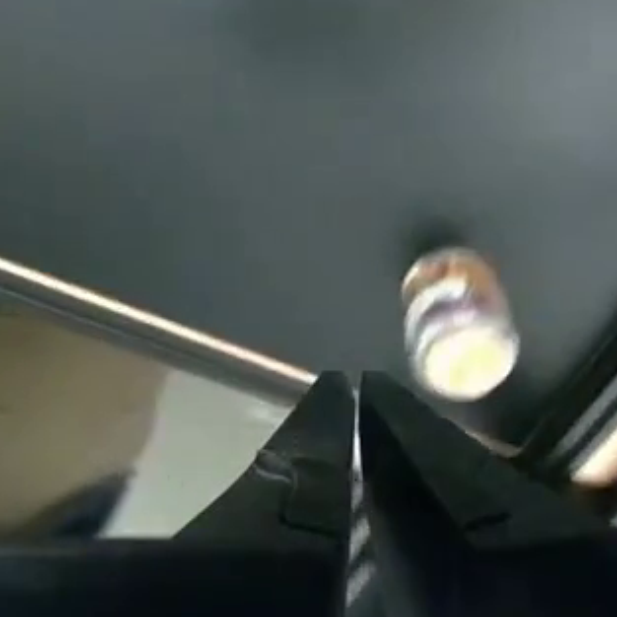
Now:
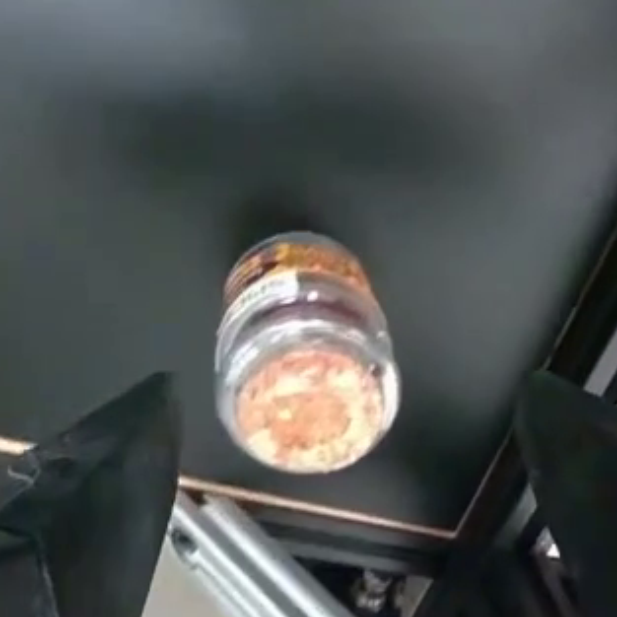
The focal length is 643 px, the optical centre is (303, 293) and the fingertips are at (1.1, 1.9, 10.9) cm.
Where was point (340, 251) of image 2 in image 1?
[484, 258]
